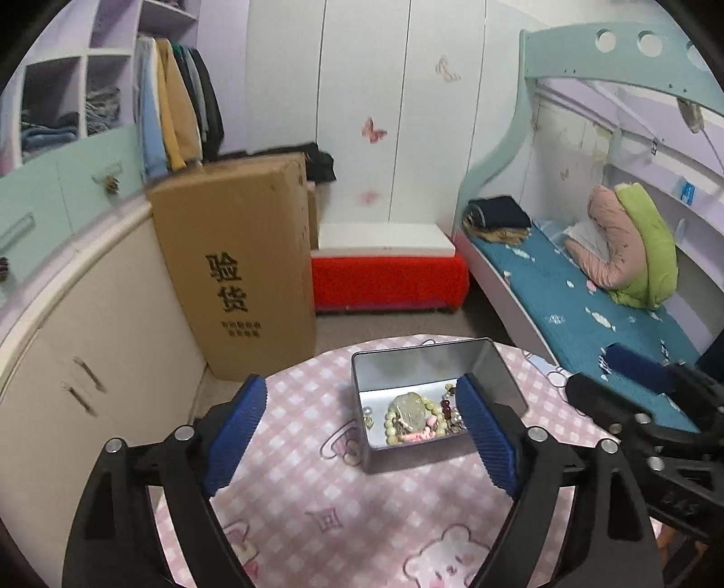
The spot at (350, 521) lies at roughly 18.4 centimeters from the camera.
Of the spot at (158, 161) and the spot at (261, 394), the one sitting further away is the spot at (158, 161).
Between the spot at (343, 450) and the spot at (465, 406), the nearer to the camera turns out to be the spot at (465, 406).
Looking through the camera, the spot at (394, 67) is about 97.3 centimeters away.
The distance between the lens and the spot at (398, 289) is 133.1 centimeters.
